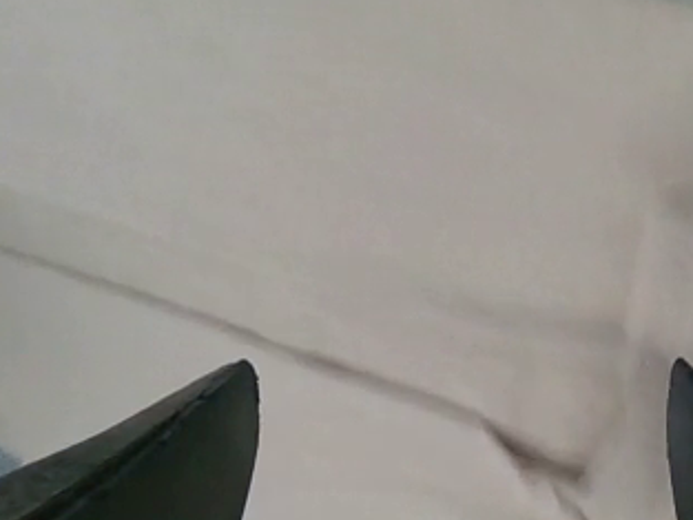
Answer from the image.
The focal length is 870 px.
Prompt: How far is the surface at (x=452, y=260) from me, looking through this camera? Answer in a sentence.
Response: The surface at (x=452, y=260) is at a depth of 265 mm.

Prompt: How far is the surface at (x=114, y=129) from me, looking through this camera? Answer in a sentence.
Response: The surface at (x=114, y=129) is at a depth of 341 mm.

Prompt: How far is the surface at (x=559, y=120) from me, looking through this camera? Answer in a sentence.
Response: The surface at (x=559, y=120) is at a depth of 239 mm.

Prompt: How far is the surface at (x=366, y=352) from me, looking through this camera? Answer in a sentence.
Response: The surface at (x=366, y=352) is at a depth of 289 mm.

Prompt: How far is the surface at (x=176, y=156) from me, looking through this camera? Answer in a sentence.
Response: The surface at (x=176, y=156) is at a depth of 325 mm.

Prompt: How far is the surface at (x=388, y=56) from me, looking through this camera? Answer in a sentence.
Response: The surface at (x=388, y=56) is at a depth of 269 mm.

